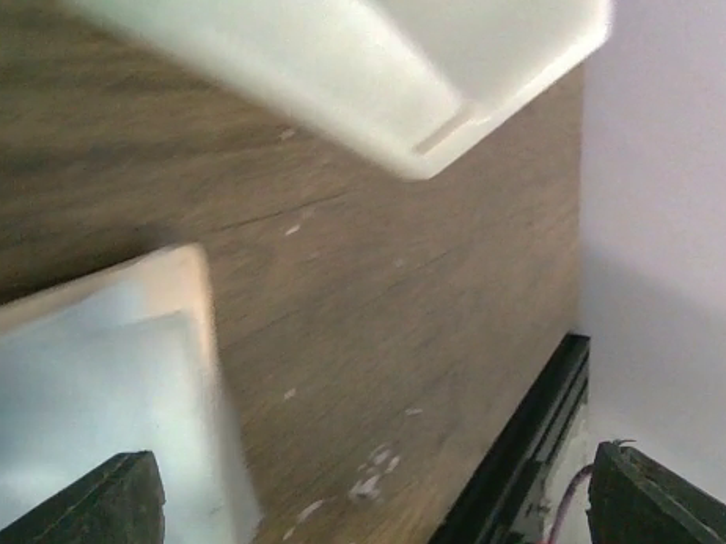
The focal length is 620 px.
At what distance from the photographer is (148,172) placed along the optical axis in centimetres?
13.4

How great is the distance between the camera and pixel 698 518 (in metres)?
0.066

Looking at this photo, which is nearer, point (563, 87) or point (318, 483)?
point (318, 483)

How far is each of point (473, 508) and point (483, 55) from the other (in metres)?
0.262

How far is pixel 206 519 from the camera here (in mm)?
155

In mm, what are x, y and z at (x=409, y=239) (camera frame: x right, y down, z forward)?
(19, -13, 250)

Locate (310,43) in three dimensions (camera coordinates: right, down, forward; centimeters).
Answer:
(-1.0, -4.3, 11.4)

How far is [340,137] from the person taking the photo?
14.7 cm

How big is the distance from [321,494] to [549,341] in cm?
32.5

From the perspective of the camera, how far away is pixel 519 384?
41.6 centimetres

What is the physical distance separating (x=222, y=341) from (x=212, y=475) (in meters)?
0.034

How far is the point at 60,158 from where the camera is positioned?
4.58 inches

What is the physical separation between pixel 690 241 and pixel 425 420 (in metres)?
0.382

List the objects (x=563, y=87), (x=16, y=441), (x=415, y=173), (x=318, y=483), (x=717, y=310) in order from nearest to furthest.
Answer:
1. (x=16, y=441)
2. (x=415, y=173)
3. (x=318, y=483)
4. (x=563, y=87)
5. (x=717, y=310)

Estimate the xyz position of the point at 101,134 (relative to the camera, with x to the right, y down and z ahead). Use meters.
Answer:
(-0.052, -0.028, 0.123)

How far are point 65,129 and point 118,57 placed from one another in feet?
0.065

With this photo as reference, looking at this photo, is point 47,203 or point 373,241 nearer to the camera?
point 47,203

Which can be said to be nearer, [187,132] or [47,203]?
[47,203]

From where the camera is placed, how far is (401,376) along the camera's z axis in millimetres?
255

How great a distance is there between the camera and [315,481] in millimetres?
204

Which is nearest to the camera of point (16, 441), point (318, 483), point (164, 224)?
point (16, 441)

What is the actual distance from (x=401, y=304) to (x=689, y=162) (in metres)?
0.399

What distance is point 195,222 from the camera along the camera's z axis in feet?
0.485
